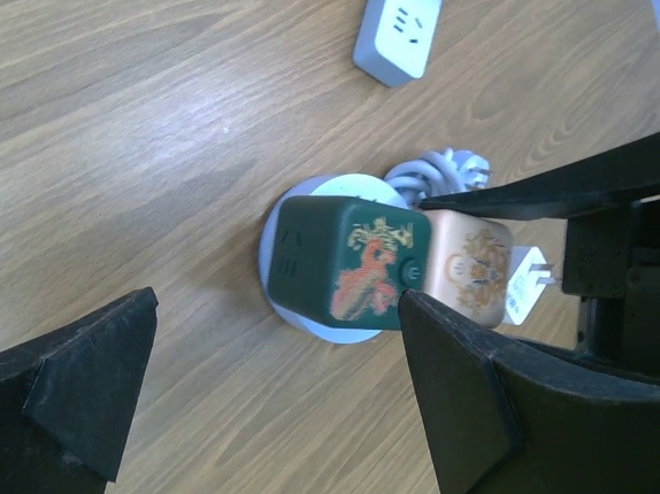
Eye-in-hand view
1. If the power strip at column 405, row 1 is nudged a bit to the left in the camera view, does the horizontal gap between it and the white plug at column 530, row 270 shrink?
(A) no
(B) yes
A
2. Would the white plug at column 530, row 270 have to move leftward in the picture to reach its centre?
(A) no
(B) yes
B
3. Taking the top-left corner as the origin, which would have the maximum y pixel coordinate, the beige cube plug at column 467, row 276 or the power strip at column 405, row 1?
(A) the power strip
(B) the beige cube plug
B
